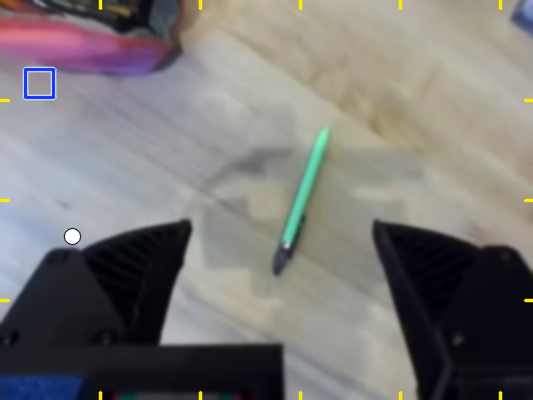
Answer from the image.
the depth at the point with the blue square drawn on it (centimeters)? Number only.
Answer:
36.5
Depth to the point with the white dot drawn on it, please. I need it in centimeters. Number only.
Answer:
37.9
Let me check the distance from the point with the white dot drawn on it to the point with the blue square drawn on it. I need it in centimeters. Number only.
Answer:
14.0
